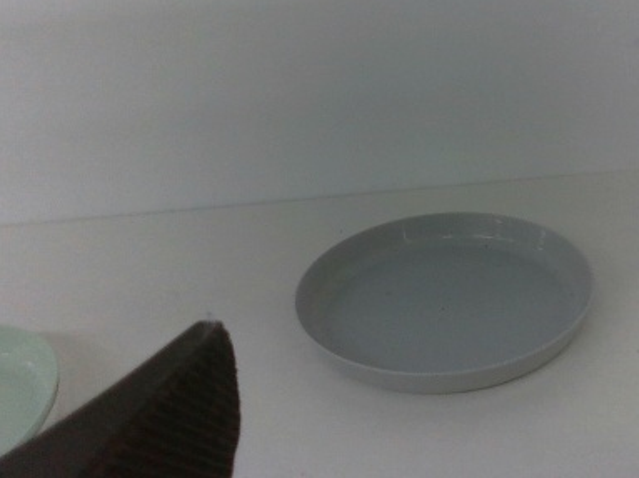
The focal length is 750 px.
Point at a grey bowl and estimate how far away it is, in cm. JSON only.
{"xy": [446, 300], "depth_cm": 48.7}
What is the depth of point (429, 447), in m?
0.377
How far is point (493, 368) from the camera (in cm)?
40.2
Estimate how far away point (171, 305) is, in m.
0.507
